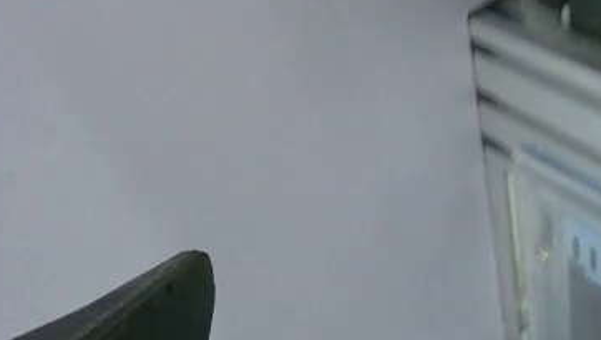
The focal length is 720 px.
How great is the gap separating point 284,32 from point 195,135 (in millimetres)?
53

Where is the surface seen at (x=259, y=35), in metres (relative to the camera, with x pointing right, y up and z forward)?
(-0.014, 0.052, 0.282)

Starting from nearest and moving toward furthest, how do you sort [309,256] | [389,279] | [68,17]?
[68,17], [309,256], [389,279]

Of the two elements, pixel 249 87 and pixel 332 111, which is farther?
pixel 332 111

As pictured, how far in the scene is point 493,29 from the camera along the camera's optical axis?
1.057 feet

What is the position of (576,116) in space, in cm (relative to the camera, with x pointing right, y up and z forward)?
(12.1, 2.3, 29.8)

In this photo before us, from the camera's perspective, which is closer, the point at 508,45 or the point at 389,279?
the point at 508,45

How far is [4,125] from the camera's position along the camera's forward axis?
0.813 ft

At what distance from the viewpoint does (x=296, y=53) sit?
0.966ft

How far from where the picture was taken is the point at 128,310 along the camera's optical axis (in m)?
0.111

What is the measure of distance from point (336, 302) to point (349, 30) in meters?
0.147

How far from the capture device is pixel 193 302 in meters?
0.139

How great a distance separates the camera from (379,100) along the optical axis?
0.330 meters

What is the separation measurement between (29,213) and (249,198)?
87 mm

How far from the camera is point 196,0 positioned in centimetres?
26.3

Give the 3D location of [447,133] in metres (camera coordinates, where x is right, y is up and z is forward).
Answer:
(0.077, 0.019, 0.365)

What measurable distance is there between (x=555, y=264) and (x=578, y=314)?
3.5cm

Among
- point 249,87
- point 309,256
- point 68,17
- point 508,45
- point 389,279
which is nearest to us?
point 68,17

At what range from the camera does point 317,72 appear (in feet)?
0.998

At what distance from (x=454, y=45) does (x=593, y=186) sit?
0.094m

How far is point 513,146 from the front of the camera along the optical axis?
356 millimetres
